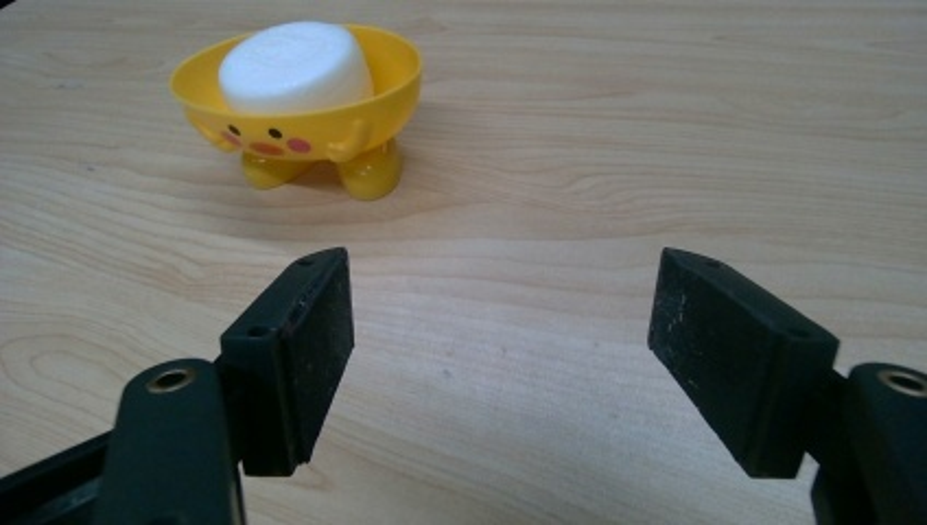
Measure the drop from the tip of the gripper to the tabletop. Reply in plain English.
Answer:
The drop is 6.7 cm.
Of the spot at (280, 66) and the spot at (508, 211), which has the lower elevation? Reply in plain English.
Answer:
It's the spot at (508, 211).
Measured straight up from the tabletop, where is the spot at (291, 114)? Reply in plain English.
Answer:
Its height is 5.4 cm.
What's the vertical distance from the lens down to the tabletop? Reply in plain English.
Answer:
It's 16.0 cm up.
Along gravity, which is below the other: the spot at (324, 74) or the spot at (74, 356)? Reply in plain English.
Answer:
The spot at (74, 356) is lower.
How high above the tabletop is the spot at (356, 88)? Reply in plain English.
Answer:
Its height is 4.9 cm.
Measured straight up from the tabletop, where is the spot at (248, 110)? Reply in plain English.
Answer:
It's 5.6 cm up.
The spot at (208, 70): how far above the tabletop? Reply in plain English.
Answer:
Its height is 5.0 cm.
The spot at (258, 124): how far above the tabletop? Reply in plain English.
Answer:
Its height is 5.3 cm.
